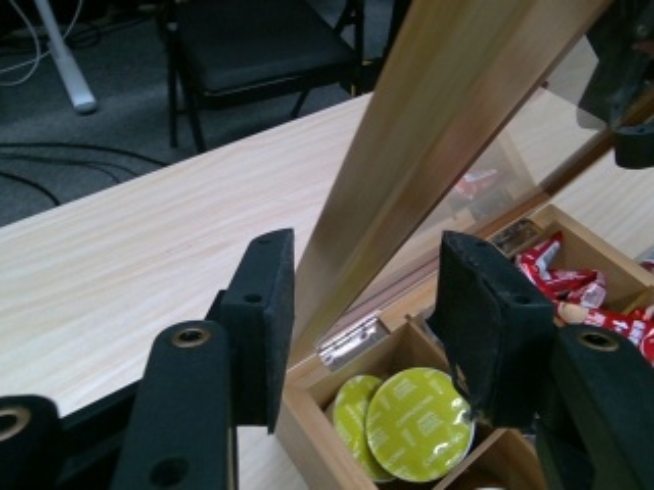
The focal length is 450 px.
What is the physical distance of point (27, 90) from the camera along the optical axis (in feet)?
5.082

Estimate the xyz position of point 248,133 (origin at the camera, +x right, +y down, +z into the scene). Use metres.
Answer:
(-0.251, -0.357, 1.424)

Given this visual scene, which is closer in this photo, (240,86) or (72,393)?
(72,393)

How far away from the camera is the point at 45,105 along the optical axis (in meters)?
1.506

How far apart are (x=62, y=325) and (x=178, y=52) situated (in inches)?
29.61

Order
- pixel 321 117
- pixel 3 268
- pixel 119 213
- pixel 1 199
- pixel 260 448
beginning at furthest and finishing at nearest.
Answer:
pixel 1 199 → pixel 321 117 → pixel 119 213 → pixel 3 268 → pixel 260 448

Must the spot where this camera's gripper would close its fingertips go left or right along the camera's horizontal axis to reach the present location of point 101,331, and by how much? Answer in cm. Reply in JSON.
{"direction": "left", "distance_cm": 16.5}

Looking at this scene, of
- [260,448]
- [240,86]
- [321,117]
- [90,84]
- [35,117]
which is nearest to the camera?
[260,448]

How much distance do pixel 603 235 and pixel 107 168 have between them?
4.321ft

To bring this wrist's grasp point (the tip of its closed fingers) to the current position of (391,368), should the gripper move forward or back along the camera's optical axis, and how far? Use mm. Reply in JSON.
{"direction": "forward", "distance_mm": 148}

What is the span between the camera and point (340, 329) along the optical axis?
0.229 m

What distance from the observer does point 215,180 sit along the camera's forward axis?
1.341 ft

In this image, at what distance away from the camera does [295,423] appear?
20.8cm

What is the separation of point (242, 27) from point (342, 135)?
0.743 meters

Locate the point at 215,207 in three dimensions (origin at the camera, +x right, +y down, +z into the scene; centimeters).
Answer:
(-9.7, -3.3, 38.7)

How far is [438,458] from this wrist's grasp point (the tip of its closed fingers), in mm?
129

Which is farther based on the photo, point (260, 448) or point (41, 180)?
point (41, 180)

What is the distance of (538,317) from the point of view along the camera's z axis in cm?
7.1

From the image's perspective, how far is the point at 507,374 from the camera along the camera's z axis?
75mm

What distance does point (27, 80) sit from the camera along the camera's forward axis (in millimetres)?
1586

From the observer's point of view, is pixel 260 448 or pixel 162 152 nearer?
pixel 260 448

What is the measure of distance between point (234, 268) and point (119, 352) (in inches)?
3.87

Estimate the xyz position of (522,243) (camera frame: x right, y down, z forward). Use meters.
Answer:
(0.125, -0.001, 0.281)

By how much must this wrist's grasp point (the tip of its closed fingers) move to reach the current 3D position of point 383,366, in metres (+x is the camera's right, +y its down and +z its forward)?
(0.022, 0.062, 0.141)

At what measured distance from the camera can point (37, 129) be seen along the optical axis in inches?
55.85

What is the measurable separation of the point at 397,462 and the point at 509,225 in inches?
6.54

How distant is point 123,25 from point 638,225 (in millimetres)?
2109
